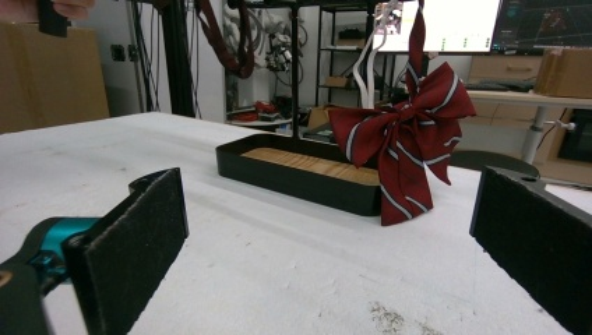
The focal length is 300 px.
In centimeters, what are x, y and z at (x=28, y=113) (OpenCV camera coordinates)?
(-138.6, -27.6, 156.2)

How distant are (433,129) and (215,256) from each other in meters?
0.212

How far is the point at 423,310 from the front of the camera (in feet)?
0.556

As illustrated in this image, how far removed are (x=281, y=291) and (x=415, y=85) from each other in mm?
204

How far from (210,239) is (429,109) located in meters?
0.215

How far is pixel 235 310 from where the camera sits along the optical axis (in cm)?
16.8

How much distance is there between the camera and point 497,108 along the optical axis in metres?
1.802

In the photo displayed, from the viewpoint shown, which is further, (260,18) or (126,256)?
(260,18)

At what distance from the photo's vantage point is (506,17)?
145.3cm

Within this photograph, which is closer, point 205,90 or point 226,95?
point 205,90

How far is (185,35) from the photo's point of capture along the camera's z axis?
4.480 ft

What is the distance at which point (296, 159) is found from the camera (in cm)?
37.6

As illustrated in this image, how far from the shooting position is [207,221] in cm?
25.5

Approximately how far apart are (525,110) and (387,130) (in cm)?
196.0

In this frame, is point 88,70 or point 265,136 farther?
point 88,70

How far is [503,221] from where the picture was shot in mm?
75

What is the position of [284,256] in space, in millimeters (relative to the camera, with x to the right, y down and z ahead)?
(-8, 63, 214)

